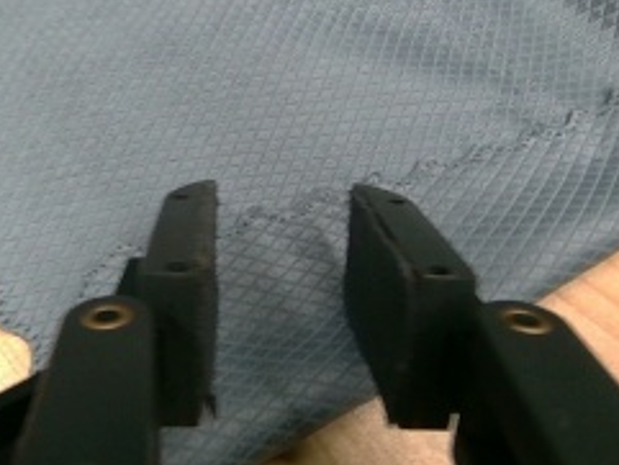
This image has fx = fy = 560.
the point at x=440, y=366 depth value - 7.6 cm
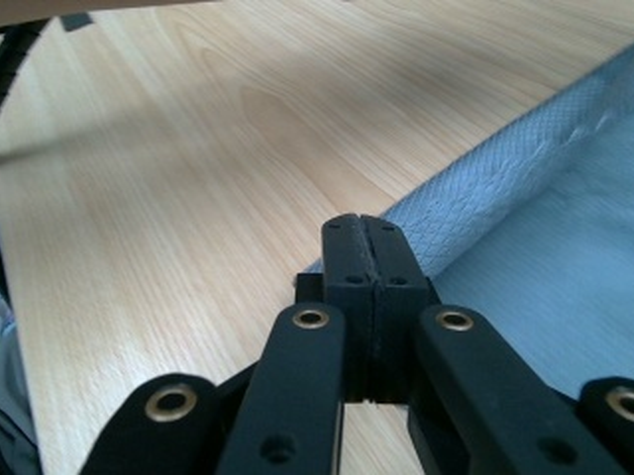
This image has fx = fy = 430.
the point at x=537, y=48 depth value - 24.4 cm
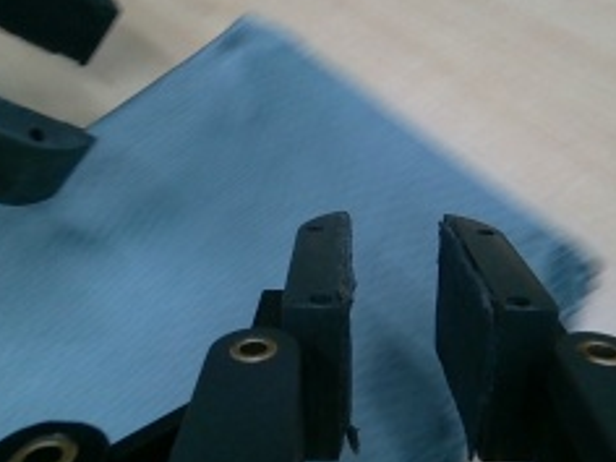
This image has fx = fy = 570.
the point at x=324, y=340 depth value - 7.2 cm
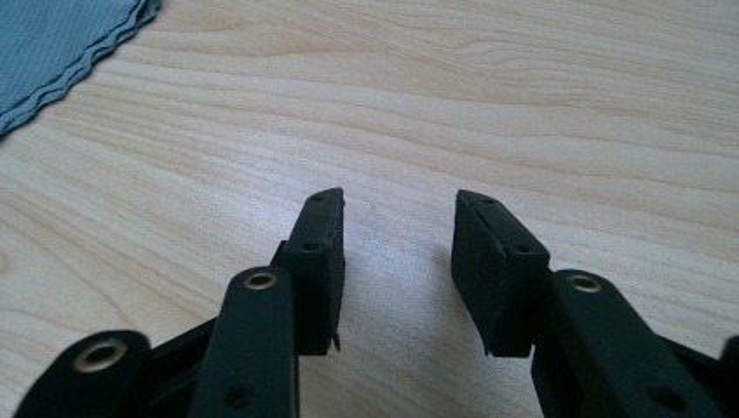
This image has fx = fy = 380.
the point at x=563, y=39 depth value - 16.5 cm
